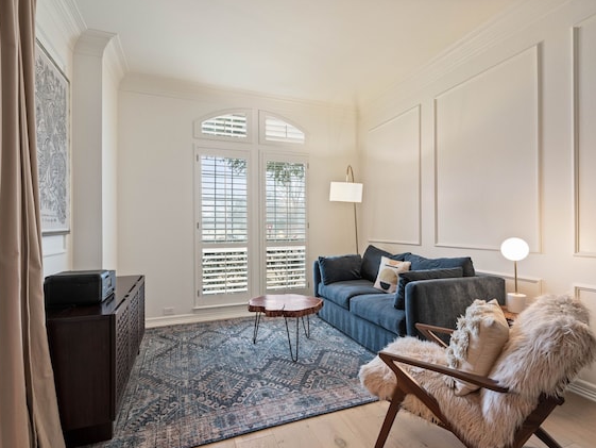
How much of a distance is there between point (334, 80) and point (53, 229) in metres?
3.36

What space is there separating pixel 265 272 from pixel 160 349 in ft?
5.41

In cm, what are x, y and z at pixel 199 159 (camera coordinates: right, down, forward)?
(-128, -83, 393)

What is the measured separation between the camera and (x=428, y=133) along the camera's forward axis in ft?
11.7

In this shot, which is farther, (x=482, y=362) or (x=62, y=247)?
(x=62, y=247)

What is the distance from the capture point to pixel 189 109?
12.8ft

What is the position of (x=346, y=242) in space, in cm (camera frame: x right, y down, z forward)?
(75, 28, 478)

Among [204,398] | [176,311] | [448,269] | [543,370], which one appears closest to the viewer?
[543,370]

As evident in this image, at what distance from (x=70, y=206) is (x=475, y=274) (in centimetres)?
375

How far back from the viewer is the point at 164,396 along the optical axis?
2148mm

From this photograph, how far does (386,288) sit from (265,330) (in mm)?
1436

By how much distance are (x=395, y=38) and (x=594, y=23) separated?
57.6 inches

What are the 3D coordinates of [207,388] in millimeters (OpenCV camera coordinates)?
(-670, 1219, 2260)

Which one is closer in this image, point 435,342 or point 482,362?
point 482,362

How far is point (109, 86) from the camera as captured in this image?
326 centimetres

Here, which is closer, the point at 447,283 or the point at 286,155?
the point at 447,283

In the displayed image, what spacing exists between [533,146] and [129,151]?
4.10m

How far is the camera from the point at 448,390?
1.53 metres

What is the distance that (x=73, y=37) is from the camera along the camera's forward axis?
2.71m

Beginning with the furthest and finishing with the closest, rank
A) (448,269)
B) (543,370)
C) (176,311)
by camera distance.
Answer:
(176,311)
(448,269)
(543,370)

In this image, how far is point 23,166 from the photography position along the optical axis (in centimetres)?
153

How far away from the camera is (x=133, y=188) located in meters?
3.65

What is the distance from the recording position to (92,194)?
2801 mm
